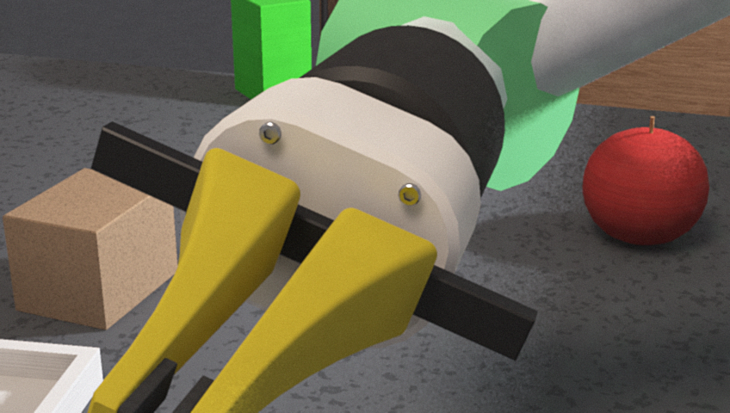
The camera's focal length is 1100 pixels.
Please identify which of the box near [89, 249] and the spot at pixel [330, 358] is nearest the camera.
the spot at pixel [330, 358]
Any idea how far the spot at pixel [313, 44] is from the box near [89, 249] (centimeters)?
339.6 centimetres
I wonder if the spot at pixel [289, 44] is further away from the camera than the spot at pixel [20, 209].
yes
I'd like the distance from the camera to the spot at pixel [41, 386]. Report lengths in centimeters.
53.5 centimetres
Give the depth of the spot at pixel [250, 29] relative to the camera. Report lengths in centimeters.
92.8 centimetres
Which one is more distant from the lens: the spot at pixel [0, 232] or the spot at pixel [313, 44]?
the spot at pixel [313, 44]
